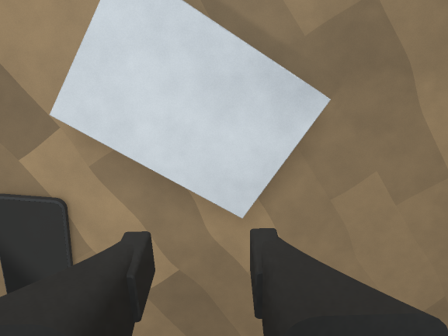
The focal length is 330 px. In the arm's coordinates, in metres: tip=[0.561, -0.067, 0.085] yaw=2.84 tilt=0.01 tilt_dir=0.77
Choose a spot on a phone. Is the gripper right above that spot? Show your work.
Phone: pixel (30, 237)
Where the gripper would land: (216, 121)
Error right in the image: about -0.190 m
Error up in the image: about -0.122 m
Image right, in the arm's axes = (cos(yaw), sin(yaw)) = (cos(2.84), sin(2.84)) = (-0.955, 0.297)
Image up, in the arm's axes = (-sin(yaw), cos(yaw)) = (-0.297, -0.955)
Move = error right * image right + error up * image up = -0.190 * (-0.955, 0.297) + (-0.122) * (-0.297, -0.955) = (0.218, 0.060) m
New position = tip + move = (0.561, -0.067) + (0.218, 0.060) = (0.779, -0.007) m
Distance to move = sqrt(0.218^2 + 0.060^2) = 0.226 m
Lined up (within 0.02 m)? 0.226 >= 0.02, so no
